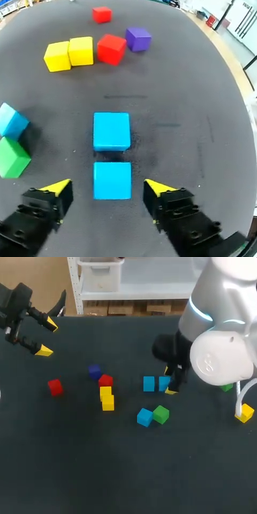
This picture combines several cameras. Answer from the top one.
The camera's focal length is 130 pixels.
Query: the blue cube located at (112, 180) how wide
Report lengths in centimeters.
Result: 3.0cm
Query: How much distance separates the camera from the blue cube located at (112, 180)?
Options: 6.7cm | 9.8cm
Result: 9.8cm
